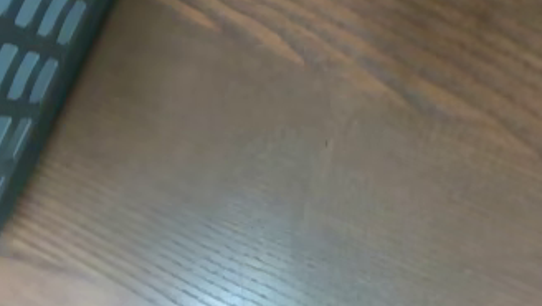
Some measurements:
estimated depth of pixel (80, 220) - 0.370 m
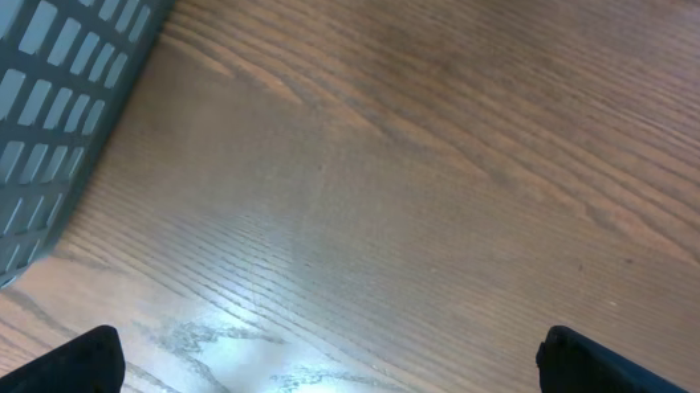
estimated depth of pixel (253, 290) - 0.347 m
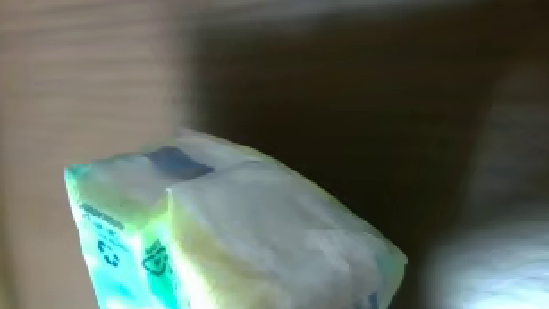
estimated depth of pixel (4, 288) - 0.186 m
